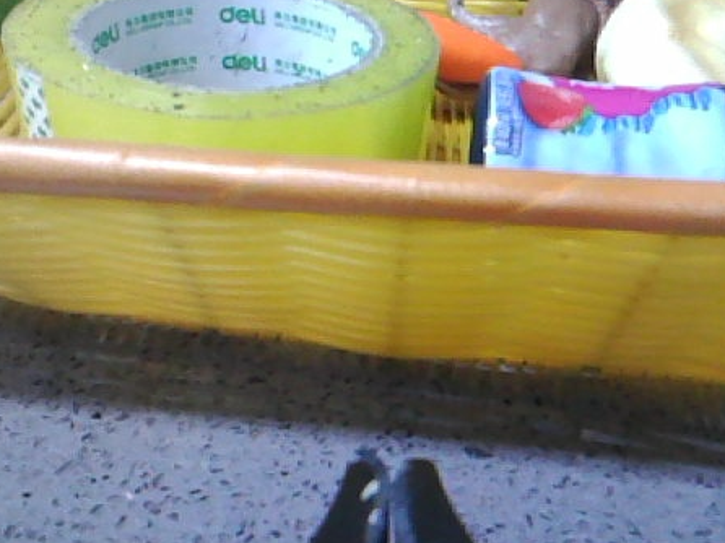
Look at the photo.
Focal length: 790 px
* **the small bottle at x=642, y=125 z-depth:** 20cm
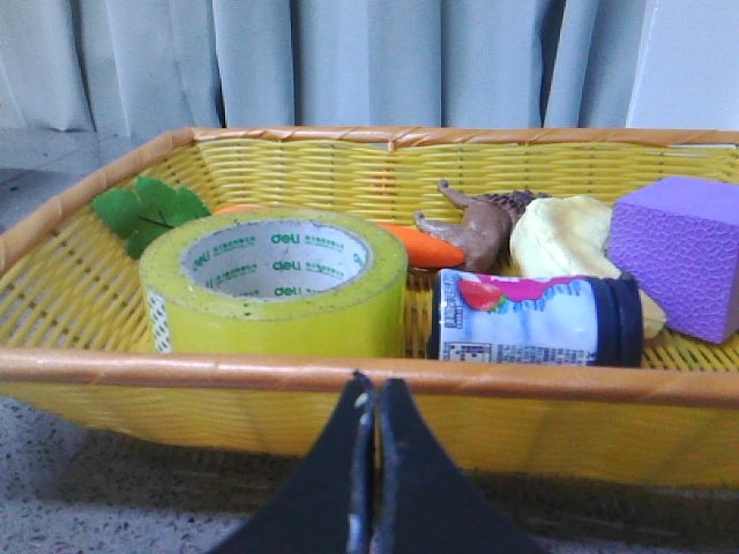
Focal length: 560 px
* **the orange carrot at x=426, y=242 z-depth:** 31cm
